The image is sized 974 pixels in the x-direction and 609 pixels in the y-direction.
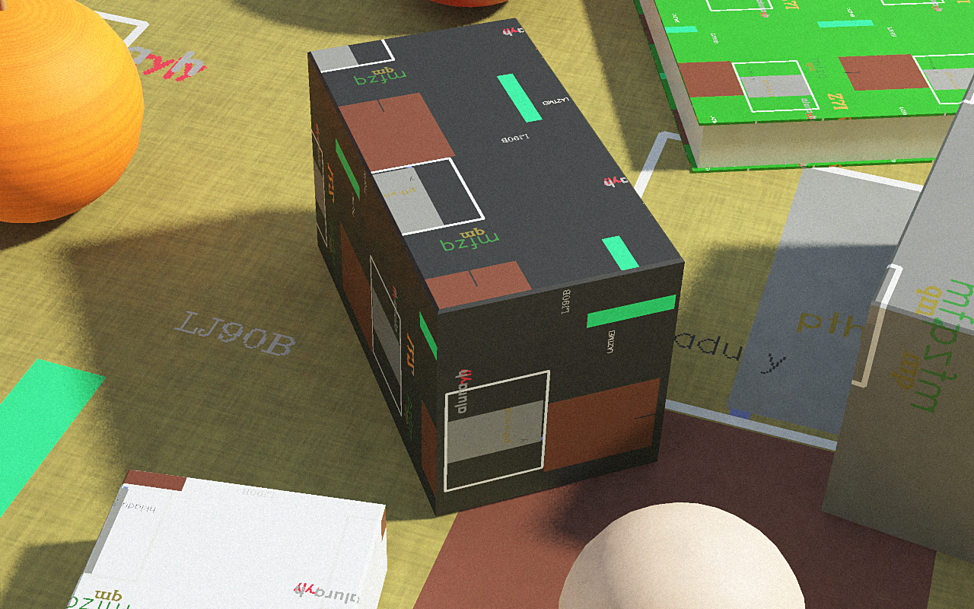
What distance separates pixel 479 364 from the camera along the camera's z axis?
0.40m

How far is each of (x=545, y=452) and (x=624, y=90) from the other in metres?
0.20

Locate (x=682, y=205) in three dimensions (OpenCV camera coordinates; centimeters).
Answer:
(6.5, -3.3, 53.6)

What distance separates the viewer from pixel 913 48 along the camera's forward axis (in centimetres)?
57.5

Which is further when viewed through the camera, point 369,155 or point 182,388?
point 182,388

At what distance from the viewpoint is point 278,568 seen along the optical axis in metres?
0.38

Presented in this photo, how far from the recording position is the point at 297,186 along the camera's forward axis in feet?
1.77

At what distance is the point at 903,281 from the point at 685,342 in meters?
0.10

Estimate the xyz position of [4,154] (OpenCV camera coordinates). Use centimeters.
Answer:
(-14.2, -4.4, 47.7)

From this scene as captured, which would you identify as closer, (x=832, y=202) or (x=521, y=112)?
(x=521, y=112)

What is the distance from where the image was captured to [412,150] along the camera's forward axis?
1.415ft

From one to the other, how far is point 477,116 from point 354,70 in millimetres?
41

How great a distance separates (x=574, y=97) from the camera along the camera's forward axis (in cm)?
58.3

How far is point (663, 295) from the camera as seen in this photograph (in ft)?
1.33

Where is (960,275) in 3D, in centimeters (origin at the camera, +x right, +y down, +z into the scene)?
(11.5, -0.7, 39.4)

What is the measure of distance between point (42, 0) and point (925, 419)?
28.8 cm

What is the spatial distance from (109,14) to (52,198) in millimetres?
147

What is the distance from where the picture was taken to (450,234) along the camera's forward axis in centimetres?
40.5

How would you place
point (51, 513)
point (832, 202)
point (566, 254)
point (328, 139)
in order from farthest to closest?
point (832, 202)
point (328, 139)
point (51, 513)
point (566, 254)

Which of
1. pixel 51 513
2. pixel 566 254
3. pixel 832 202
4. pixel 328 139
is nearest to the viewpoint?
pixel 566 254

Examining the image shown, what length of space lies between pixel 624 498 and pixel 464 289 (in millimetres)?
85

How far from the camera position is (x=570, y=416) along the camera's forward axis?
1.387 ft

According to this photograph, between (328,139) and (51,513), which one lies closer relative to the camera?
(51,513)
